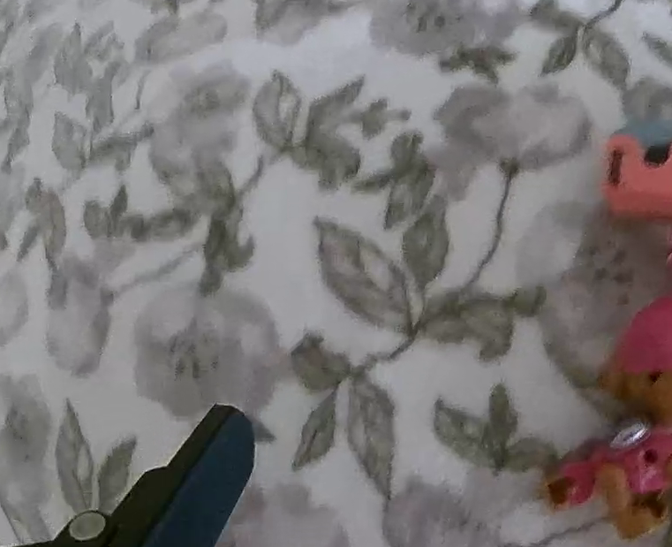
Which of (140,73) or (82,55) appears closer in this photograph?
(140,73)

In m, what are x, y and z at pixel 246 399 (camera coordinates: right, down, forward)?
(-0.037, 0.050, 0.212)

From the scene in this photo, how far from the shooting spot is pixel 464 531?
172 mm

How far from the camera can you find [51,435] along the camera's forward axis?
0.782ft

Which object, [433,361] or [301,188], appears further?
[301,188]

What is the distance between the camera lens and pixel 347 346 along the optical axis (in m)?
0.205

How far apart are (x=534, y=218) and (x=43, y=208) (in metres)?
0.268

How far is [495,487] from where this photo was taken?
0.173 m

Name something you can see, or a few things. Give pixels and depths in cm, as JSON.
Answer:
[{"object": "bedspread", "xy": [295, 95], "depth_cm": 25.2}]

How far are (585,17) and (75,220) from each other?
11.18 inches

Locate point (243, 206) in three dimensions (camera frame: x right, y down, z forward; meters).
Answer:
(-0.042, -0.029, 0.241)

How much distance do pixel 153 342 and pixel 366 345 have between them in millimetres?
99

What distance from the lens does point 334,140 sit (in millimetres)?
237

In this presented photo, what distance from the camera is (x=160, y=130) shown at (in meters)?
0.275

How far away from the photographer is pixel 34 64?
0.352m

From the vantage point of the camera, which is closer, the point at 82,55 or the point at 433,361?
the point at 433,361

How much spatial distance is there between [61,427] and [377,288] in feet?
0.566

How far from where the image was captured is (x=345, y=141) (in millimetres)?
236
